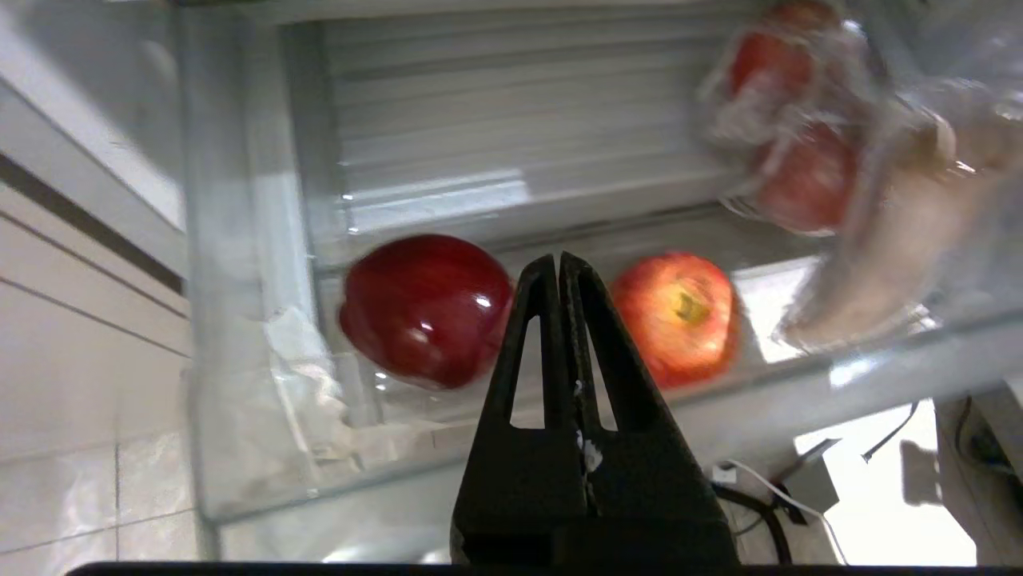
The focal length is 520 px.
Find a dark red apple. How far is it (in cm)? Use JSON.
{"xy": [423, 308], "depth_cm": 24.4}
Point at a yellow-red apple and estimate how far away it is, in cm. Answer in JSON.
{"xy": [678, 313], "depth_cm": 25.9}
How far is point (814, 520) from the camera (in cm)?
114.0
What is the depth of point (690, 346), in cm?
25.5
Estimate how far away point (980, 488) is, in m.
1.219
